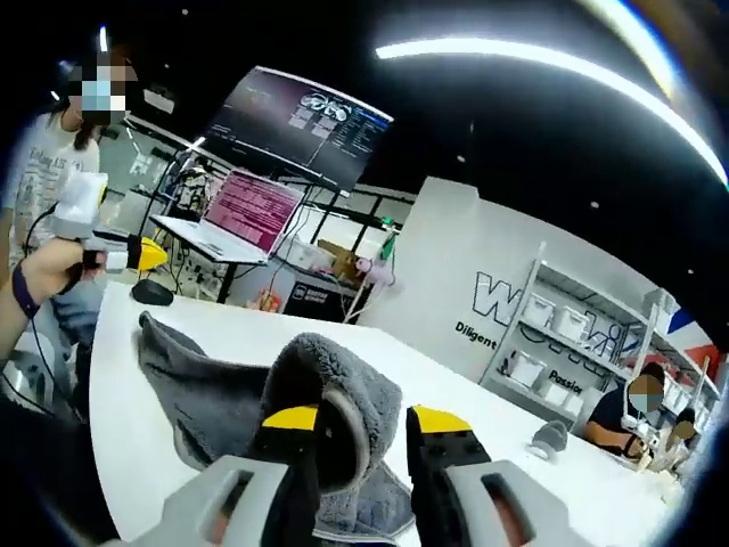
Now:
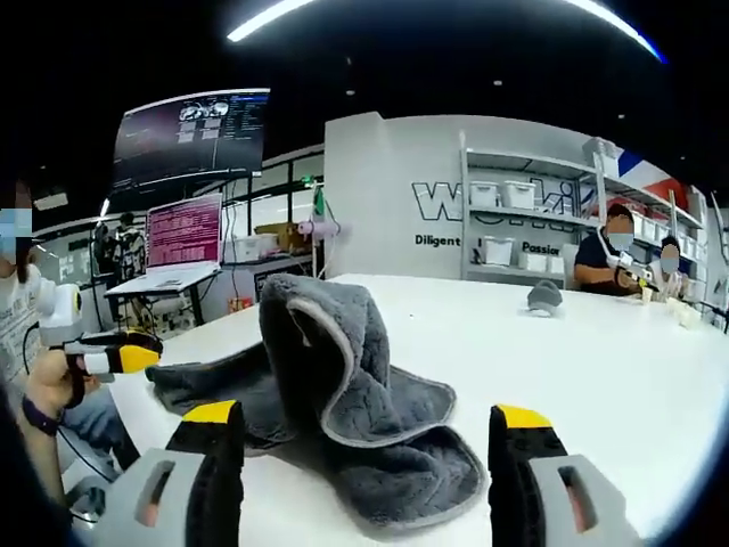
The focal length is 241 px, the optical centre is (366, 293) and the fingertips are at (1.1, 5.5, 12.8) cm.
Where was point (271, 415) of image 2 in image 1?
[231, 443]
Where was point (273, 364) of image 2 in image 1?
[266, 400]
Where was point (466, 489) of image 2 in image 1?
out of view
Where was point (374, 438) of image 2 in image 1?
[320, 526]
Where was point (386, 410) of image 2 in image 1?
[348, 508]
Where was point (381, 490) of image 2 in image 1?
out of view
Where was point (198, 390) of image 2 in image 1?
[176, 371]
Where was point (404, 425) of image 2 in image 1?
[356, 525]
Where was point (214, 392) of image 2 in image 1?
[190, 383]
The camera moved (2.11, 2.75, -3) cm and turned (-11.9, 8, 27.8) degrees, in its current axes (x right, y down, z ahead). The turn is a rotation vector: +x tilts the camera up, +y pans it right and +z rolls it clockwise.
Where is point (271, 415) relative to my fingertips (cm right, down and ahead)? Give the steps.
In image 1: (231, 443)
Lens distortion: too large to triangulate
Depth ≈ 21.5 cm
Right of the camera ≈ -9.9 cm
Down from the camera ≈ 12.7 cm
Offset = (right, down, depth) - fingertips = (-9.9, 12.7, 21.5) - (1.1, 5.5, 12.8) = (-11.0, 7.2, 8.7) cm
Between the fingers? no
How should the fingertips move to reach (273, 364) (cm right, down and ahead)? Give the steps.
In image 1: (266, 400)
Lens distortion: too large to triangulate
Depth ≈ 18.0 cm
Right of the camera ≈ -7.5 cm
Down from the camera ≈ 5.7 cm
Offset = (right, down, depth) - fingertips = (-7.5, 5.7, 18.0) - (1.1, 5.5, 12.8) = (-8.6, 0.2, 5.2) cm
Between the fingers? no
